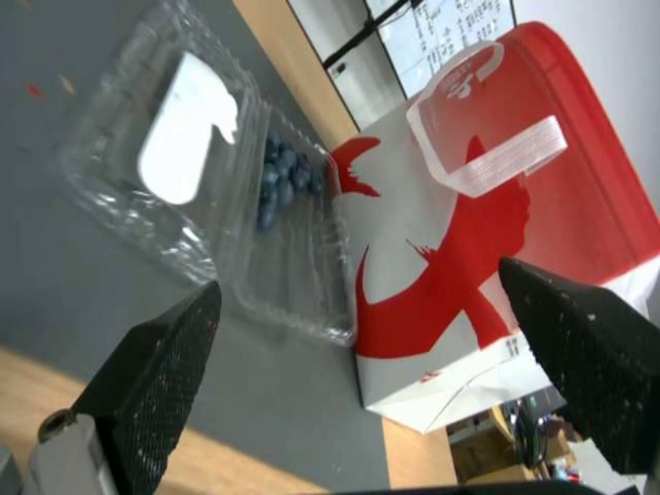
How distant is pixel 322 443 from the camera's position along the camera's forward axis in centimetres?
27.6

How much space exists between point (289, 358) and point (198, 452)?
0.106 m

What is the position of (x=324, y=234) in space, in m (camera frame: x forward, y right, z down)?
(0.421, -0.008, -0.014)

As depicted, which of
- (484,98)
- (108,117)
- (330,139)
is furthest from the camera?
(330,139)

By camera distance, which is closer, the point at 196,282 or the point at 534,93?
the point at 196,282

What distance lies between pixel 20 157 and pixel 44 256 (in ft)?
0.124

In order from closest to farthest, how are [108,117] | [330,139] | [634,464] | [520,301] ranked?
1. [634,464]
2. [520,301]
3. [108,117]
4. [330,139]

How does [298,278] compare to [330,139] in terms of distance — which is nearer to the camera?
[298,278]

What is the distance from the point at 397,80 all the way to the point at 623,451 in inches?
117.61

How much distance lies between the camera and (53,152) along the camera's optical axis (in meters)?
0.165

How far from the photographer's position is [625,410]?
0.070 meters

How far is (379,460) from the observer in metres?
0.348

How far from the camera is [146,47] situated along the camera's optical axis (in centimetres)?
25.0

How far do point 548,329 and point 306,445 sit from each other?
8.14 inches

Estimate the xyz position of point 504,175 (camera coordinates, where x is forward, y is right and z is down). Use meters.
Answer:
(0.275, 0.143, -0.046)

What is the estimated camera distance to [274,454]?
228 millimetres

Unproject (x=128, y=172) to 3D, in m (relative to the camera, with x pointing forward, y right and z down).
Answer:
(0.200, -0.122, -0.035)

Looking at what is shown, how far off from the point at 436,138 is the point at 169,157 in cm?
25.2

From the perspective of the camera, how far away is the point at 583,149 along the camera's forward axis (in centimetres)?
27.7

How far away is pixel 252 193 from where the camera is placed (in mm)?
308

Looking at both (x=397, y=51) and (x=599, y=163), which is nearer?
(x=599, y=163)

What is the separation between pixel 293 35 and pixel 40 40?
0.492 metres

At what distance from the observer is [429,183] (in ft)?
1.165
